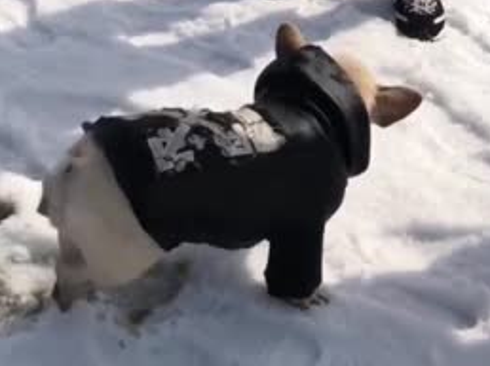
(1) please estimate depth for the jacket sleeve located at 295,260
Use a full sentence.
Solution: From the viewpoint of this photo, the jacket sleeve located at 295,260 is 103.7 in away.
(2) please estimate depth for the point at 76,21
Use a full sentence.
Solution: From the viewpoint of this photo, the point at 76,21 is 138.5 in away.
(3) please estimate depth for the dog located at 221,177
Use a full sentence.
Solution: From the viewpoint of this photo, the dog located at 221,177 is 98.2 in away.
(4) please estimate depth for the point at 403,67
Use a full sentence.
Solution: From the viewpoint of this photo, the point at 403,67 is 138.5 in away.
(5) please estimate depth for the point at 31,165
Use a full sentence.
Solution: From the viewpoint of this photo, the point at 31,165 is 116.4 in away.
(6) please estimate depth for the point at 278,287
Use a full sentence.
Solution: From the viewpoint of this photo, the point at 278,287 is 105.1 in away.
